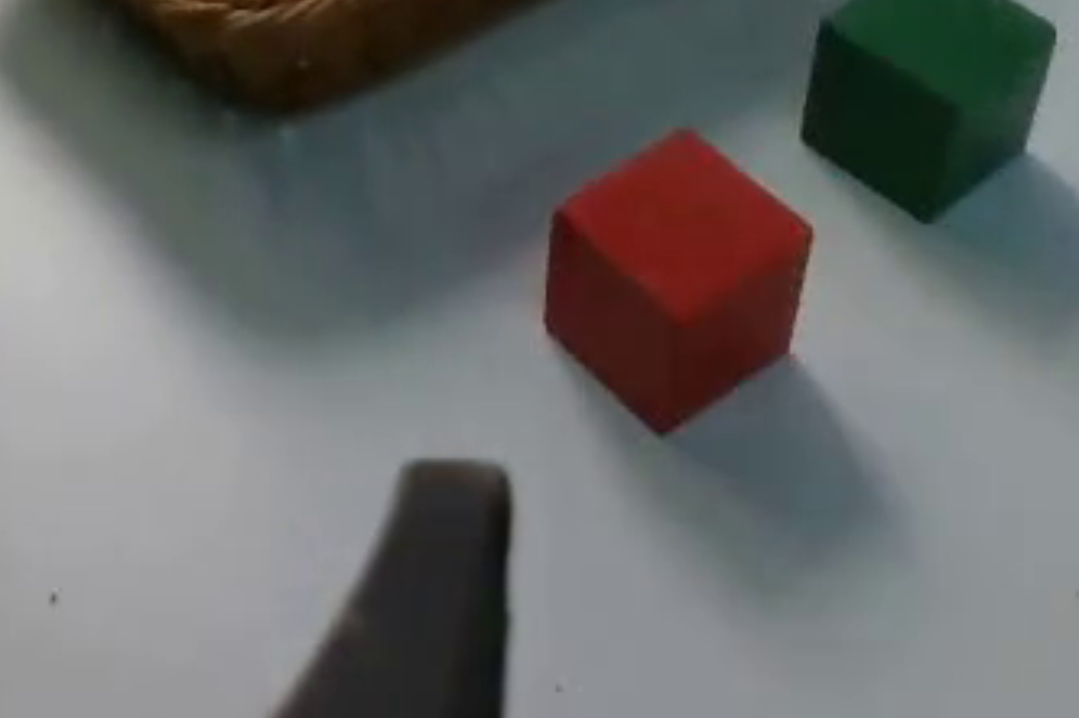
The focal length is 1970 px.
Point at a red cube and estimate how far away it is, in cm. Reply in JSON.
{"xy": [677, 271], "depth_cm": 49.9}
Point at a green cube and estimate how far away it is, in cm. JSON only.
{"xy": [927, 79], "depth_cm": 55.6}
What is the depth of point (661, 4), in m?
0.651
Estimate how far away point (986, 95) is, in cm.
55.4
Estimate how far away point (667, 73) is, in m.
0.626
